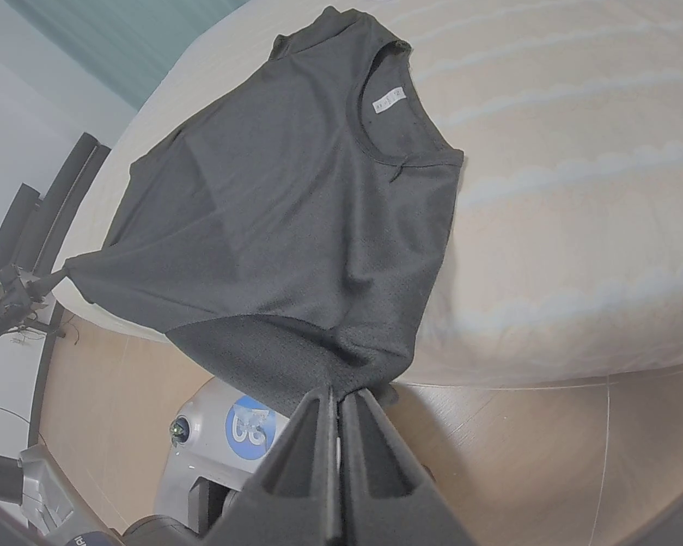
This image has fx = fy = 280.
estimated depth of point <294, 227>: 8.1 inches
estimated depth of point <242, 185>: 10.2 inches
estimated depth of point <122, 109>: 78.5 inches
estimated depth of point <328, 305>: 6.6 inches
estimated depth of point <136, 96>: 76.7 inches
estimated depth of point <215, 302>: 8.8 inches
